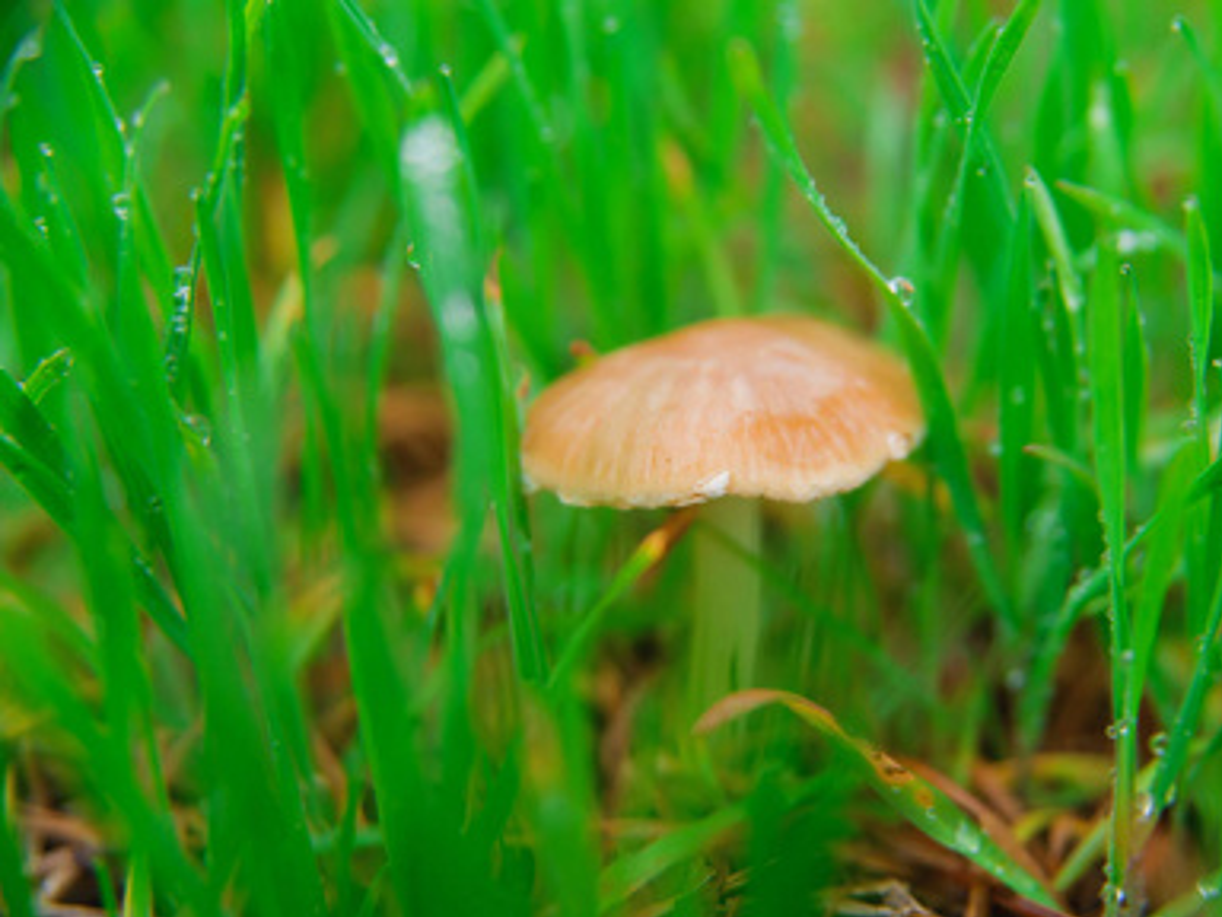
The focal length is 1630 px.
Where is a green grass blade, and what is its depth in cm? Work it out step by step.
Location: (908, 332)
Endpoints: (743, 46), (1010, 619)
Apparent span = sqrt((1010 - 743)^2 + (619 - 46)^2) = 632 px
Real span ≈ 5.7 cm
Distance from the camera = focal length * real span / apparent span = 1630 * 5.7 / 632 = 14.7 cm
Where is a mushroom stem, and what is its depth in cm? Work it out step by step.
Location: (727, 600)
Endpoints: (714, 702), (733, 498)
Apparent span = sqrt((733 - 714)^2 + (702 - 498)^2) = 205 px
Real span ≈ 2.0 cm
Distance from the camera = focal length * real span / apparent span = 1630 * 2.0 / 205 = 15.9 cm
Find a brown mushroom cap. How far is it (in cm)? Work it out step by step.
Location: (723, 415)
Endpoints: (523, 440), (914, 396)
Apparent span = sqrt((914 - 523)^2 + (440 - 396)^2) = 393 px
Real span ≈ 3.5 cm
Distance from the camera = focal length * real span / apparent span = 1630 * 3.5 / 393 = 14.5 cm
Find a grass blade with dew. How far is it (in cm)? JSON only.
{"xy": [1115, 539], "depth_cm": 12.8}
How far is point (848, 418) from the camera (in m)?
0.14
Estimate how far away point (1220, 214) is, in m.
0.15
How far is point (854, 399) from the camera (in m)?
0.15
